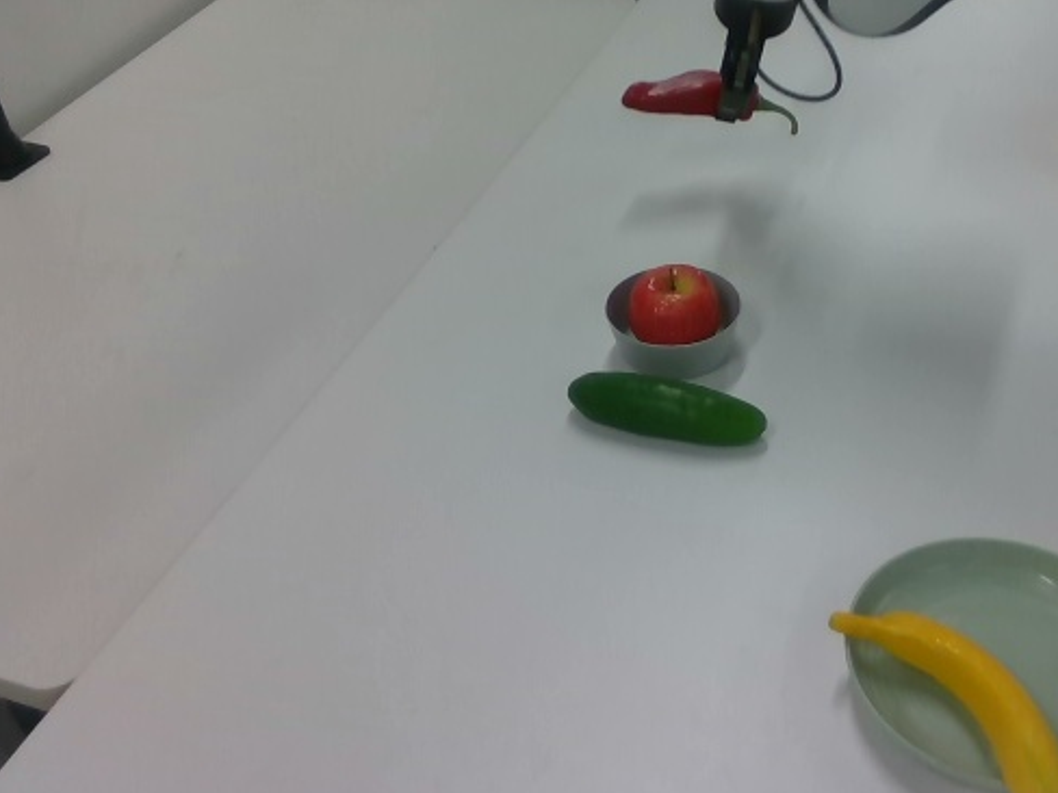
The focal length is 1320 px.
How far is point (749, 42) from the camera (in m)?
1.20
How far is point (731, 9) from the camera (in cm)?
118.3
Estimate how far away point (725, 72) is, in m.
1.26
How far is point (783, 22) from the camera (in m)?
1.19
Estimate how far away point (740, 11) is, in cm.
117.8
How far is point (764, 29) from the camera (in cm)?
118.8
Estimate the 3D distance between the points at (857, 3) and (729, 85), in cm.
21.9
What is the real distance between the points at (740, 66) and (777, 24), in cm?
5.2
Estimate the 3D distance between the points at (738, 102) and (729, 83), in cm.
4.8
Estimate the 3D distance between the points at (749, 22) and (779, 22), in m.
0.03
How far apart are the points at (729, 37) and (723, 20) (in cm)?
3.2
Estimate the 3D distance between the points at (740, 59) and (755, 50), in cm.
1.6
